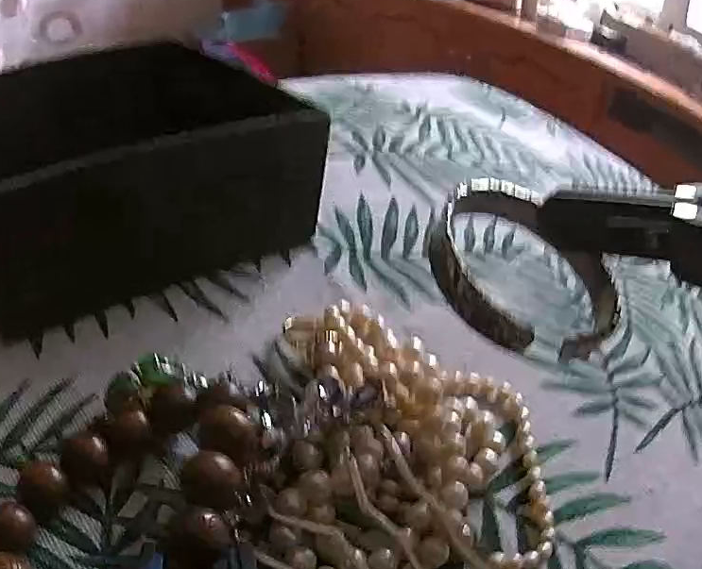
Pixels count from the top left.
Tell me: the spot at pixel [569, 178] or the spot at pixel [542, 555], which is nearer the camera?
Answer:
spot at pixel [542, 555]
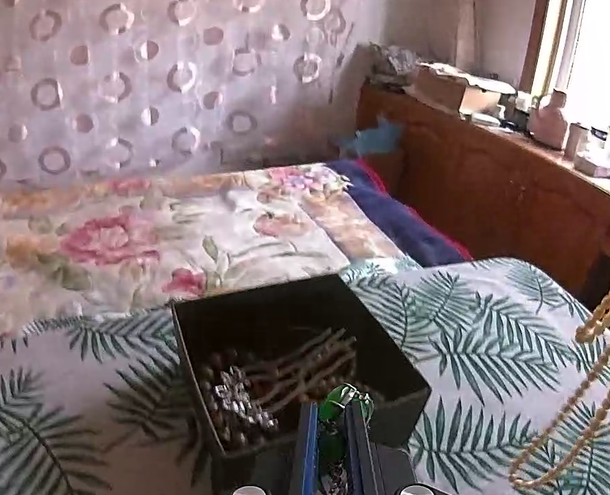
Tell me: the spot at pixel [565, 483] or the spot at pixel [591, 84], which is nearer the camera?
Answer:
spot at pixel [565, 483]
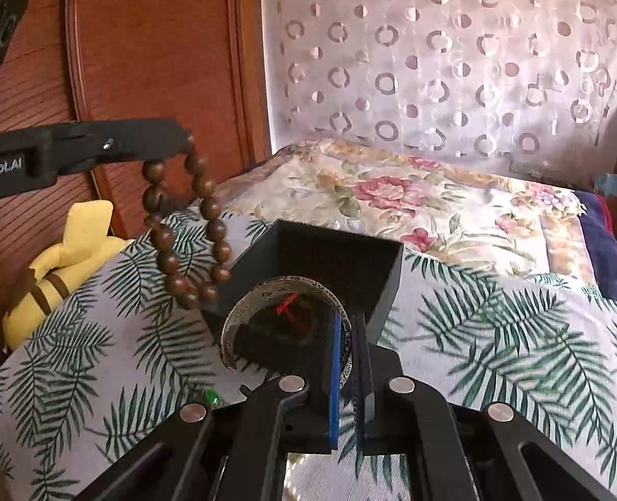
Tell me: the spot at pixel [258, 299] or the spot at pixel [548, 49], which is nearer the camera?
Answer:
spot at pixel [258, 299]
